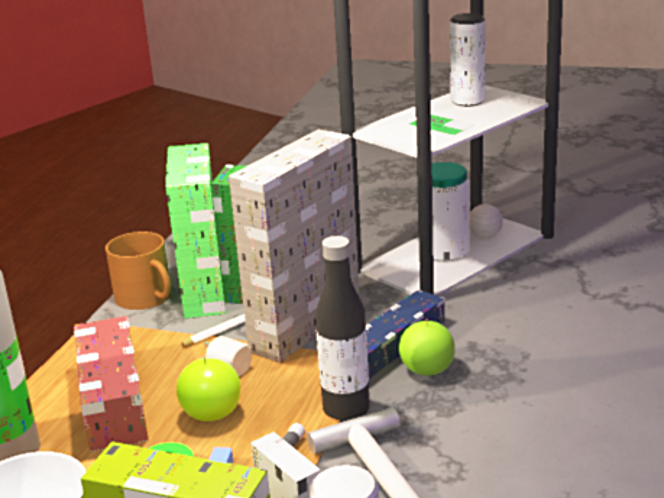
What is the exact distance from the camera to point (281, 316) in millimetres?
1424

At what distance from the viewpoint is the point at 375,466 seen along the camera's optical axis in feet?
3.94

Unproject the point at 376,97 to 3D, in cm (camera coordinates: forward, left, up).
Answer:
(244.0, -10.2, 34.5)

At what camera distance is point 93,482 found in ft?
3.58

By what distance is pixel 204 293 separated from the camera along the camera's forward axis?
1563 mm

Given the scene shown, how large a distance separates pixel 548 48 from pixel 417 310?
459 millimetres

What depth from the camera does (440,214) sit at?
1.64 m

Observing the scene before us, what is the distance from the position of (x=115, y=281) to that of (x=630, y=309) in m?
0.76

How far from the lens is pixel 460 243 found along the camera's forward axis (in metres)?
1.67

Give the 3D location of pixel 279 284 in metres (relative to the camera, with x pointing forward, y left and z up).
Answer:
(1.405, 0.068, -0.047)

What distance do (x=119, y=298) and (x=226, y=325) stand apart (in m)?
0.19

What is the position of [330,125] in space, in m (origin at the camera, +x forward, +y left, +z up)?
(2.293, 0.003, 0.265)

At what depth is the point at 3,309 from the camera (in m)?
1.21

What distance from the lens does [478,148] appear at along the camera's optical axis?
1.79 meters

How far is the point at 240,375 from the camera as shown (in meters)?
1.42

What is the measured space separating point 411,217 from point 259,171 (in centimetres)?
53.4

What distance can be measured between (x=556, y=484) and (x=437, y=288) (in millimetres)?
469
